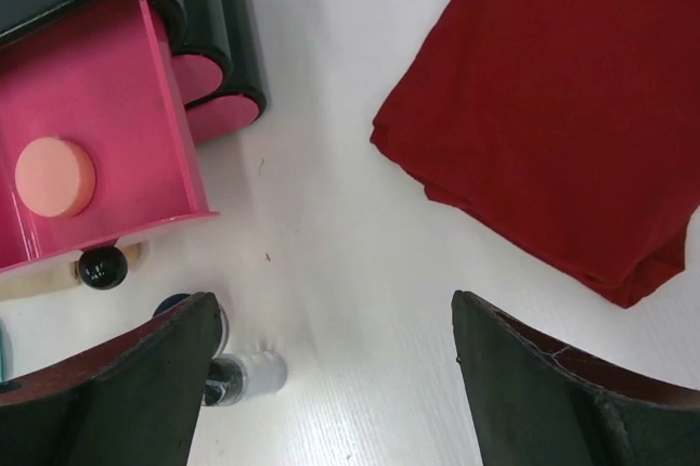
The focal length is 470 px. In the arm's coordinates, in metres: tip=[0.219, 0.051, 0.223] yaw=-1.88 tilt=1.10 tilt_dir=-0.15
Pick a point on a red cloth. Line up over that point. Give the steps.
Red cloth: pixel (585, 98)
Going straight down, the gripper lands at: (421, 323)
Offset right in the picture ≈ 0.122 m
Offset up in the picture ≈ 0.151 m
Picture right, in the arm's axes = (cos(yaw), sin(yaw)) = (cos(-1.88), sin(-1.88)) = (-0.304, -0.953)
Picture up, in the arm's axes = (-sin(yaw), cos(yaw)) = (0.953, -0.304)
Move = offset right × picture right + offset up × picture up = 0.122 × (-0.304, -0.953) + 0.151 × (0.953, -0.304) = (0.107, -0.162) m
Goal = tip + move = (0.219, 0.051) + (0.107, -0.162) = (0.326, -0.111) m
Distance to move = √(0.107² + (-0.162)²) = 0.194 m
Already lined up (within 0.02 m)? 0.194 ≥ 0.02, so no
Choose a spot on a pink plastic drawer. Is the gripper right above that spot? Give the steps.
Pink plastic drawer: pixel (78, 85)
Going straight down, the gripper lands at: (421, 323)
Offset right in the picture ≈ -0.214 m
Offset up in the picture ≈ 0.161 m
Picture right, in the arm's axes = (cos(yaw), sin(yaw)) = (cos(-1.88), sin(-1.88)) = (-0.304, -0.953)
Picture up, in the arm's axes = (-sin(yaw), cos(yaw)) = (0.953, -0.304)
Move = offset right × picture right + offset up × picture up = -0.214 × (-0.304, -0.953) + 0.161 × (0.953, -0.304) = (0.218, 0.155) m
Goal = tip + move = (0.219, 0.051) + (0.218, 0.155) = (0.437, 0.206) m
Distance to move = √(0.218² + 0.155²) = 0.267 m
Lined up (within 0.02 m)? 0.267 ≥ 0.02, so no
